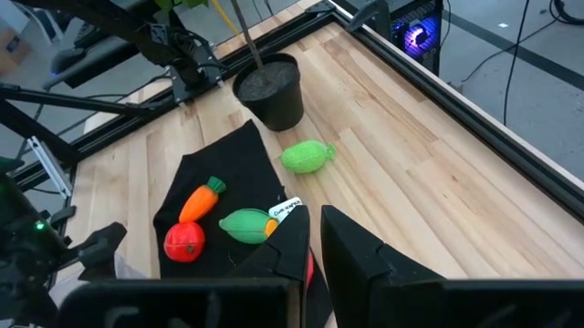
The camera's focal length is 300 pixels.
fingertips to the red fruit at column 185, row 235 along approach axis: 27.0 centimetres
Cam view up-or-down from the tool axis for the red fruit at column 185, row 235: down
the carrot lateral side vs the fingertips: left
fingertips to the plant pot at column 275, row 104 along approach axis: 39.5 centimetres
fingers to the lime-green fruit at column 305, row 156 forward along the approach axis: 33.0 centimetres
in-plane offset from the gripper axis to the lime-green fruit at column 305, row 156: right: 1.4 centimetres / down: 8.7 centimetres
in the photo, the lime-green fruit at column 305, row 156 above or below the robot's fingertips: above
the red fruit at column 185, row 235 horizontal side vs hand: left
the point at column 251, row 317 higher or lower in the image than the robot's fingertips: lower
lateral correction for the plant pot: left
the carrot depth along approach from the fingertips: 33.2 centimetres
